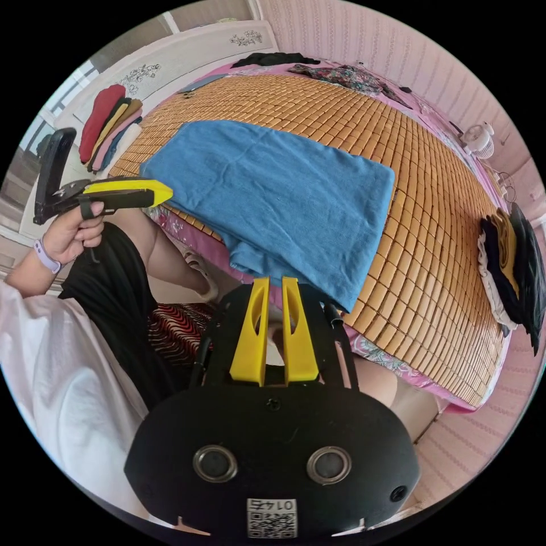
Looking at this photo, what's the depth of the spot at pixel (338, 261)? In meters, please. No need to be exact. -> 0.19
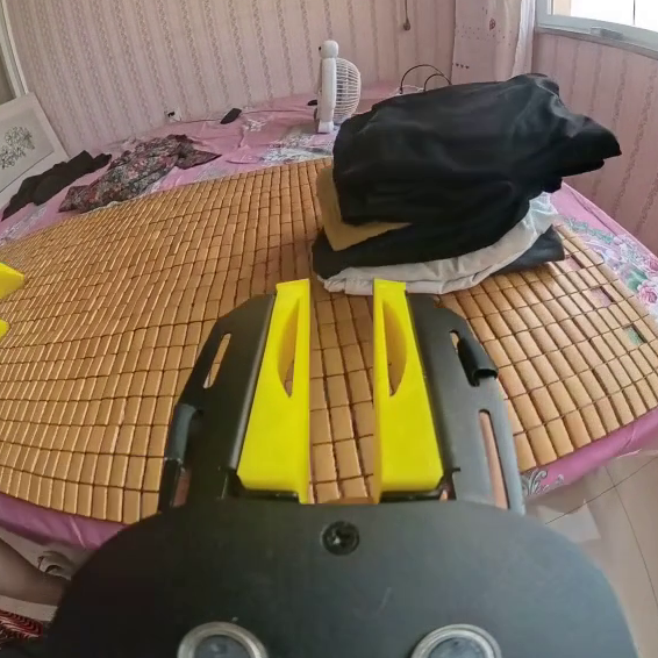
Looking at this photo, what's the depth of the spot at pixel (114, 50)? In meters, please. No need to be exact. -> 1.05
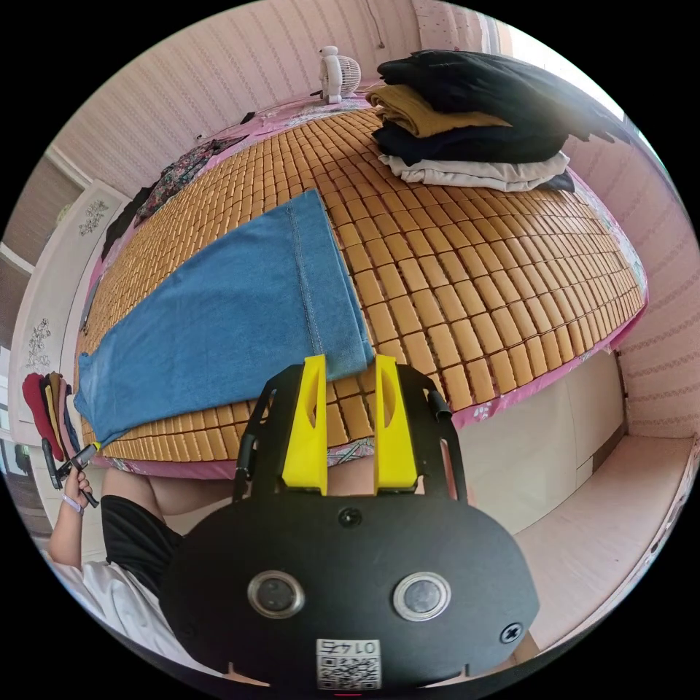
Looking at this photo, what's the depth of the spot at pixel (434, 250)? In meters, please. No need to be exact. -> 0.18
